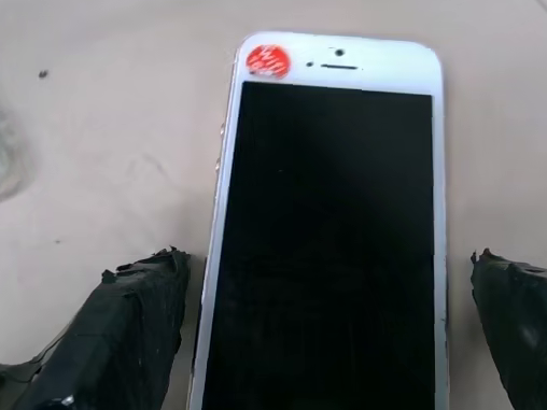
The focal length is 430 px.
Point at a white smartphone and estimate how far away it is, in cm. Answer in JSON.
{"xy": [320, 387], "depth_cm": 8.9}
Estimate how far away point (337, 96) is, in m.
0.111
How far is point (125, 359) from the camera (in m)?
0.064
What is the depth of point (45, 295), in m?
0.102
